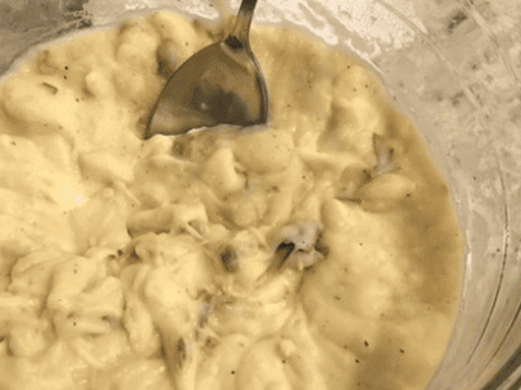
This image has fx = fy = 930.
Distance of the spoon bowl located at (212,91) from the lens (cm)?
Answer: 31.1cm
Measure the mashed potato located at (185,268) to the spoon bowl located at (212,91), straight line. I need it in cm.
Answer: 6.6cm
